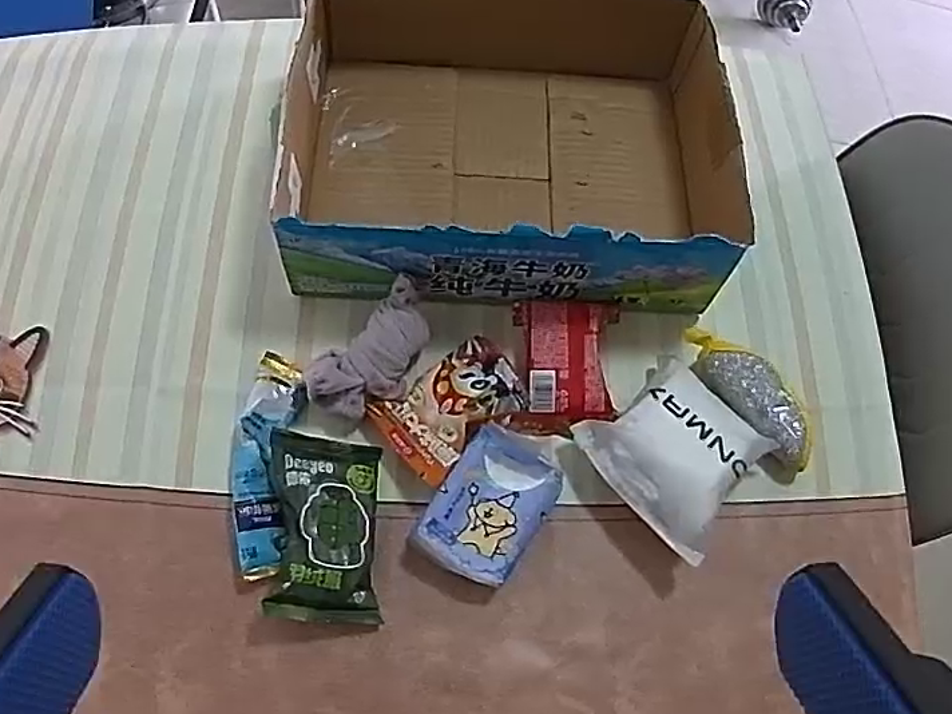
Sliding the red pack near [562, 356] over to the green pouch near [321, 532] would move it in the image in this vertical direction: down.
In image terms, the vertical direction the orange snack bag near [452, 416] must move to reach the green pouch near [321, 532] is down.
In camera directions, the white pouch near [679, 456] must be moved to the orange snack bag near [452, 416] by 0.154 metres left, 0.025 metres up and 0.041 metres forward.
In this photo, the way the orange snack bag near [452, 416] must go, left or right, to reach the silver-yellow bag near [760, 403] is right.
To place the red pack near [562, 356] at the blue bottle-shaped pack near [254, 476], the robot would have to move it horizontally to the left in the image.
